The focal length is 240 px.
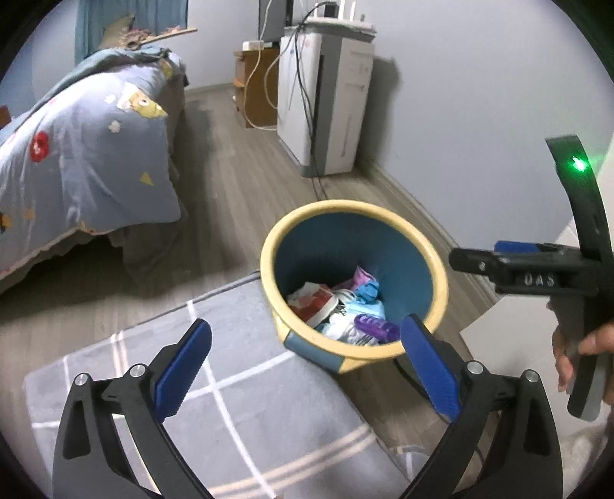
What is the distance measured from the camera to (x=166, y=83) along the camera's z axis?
633mm

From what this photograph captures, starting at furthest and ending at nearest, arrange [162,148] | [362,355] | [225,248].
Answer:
[225,248], [162,148], [362,355]

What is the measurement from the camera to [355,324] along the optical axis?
0.393 metres

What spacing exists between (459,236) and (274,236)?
57.8cm

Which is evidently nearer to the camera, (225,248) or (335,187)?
(225,248)

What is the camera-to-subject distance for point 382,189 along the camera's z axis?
876mm

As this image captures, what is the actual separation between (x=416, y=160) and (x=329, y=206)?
1.664 ft

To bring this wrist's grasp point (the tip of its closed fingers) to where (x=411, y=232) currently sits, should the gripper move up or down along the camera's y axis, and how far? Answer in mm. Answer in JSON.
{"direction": "up", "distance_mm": 69}

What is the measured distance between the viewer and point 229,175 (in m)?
0.886

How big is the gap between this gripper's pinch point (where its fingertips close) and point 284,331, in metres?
0.123

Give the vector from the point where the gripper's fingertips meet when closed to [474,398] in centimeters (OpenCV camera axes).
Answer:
(5.2, 1.0, -8.2)

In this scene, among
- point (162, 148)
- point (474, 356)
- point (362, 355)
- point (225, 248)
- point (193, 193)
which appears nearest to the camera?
point (362, 355)

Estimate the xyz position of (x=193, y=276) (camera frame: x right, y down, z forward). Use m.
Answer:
(-0.299, 0.061, 0.571)

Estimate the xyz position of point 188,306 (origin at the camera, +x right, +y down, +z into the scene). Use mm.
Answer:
(-154, 69, 273)

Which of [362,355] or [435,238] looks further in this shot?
[435,238]

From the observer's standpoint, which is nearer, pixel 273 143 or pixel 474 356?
pixel 474 356

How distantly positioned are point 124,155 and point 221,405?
0.466 m

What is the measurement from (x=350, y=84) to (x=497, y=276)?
2.641 ft

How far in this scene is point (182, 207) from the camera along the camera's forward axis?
607mm

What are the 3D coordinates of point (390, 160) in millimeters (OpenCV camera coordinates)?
(313, -349, 802)

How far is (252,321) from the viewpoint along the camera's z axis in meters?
0.270

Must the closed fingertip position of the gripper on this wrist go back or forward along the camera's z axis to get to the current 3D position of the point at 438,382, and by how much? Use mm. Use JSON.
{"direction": "back", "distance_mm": 61}

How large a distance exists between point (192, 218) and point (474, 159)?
86.5 centimetres

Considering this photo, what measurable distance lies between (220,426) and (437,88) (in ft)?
2.849

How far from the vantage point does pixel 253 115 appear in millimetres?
1192

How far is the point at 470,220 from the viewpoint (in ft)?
1.801

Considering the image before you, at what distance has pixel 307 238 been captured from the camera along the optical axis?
38.5cm
